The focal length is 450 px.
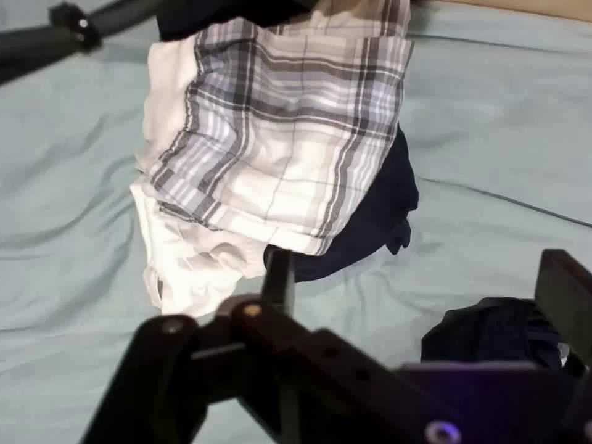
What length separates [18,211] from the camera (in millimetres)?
556

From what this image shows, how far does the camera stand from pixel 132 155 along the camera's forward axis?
0.538 m

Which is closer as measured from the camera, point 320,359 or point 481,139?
point 320,359

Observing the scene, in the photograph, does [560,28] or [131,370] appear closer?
[131,370]

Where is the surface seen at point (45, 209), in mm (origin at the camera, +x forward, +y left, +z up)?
(554, 290, 14)

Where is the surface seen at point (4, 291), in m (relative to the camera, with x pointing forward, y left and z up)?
(0.585, 0.355, -0.085)

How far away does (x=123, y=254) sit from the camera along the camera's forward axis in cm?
56.8

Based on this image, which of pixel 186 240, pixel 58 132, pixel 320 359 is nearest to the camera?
pixel 320 359

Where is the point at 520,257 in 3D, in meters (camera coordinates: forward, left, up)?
(0.553, -0.285, -0.045)

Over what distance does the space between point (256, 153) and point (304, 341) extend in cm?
30.3

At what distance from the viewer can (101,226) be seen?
1.833 feet

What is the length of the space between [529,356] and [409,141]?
0.310 meters

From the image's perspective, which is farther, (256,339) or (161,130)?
(161,130)

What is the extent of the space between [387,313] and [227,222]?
29.4 cm

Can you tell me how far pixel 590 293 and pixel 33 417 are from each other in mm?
709

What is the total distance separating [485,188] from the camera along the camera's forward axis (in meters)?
0.530

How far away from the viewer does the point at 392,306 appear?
577 mm

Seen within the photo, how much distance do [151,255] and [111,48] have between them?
0.231 m

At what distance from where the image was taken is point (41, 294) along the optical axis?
1.915 ft

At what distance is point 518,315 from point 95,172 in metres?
0.539

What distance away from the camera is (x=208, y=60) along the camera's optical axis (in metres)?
0.376

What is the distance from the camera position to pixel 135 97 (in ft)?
1.715

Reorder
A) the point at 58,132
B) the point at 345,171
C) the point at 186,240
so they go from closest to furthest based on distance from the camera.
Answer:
1. the point at 345,171
2. the point at 186,240
3. the point at 58,132
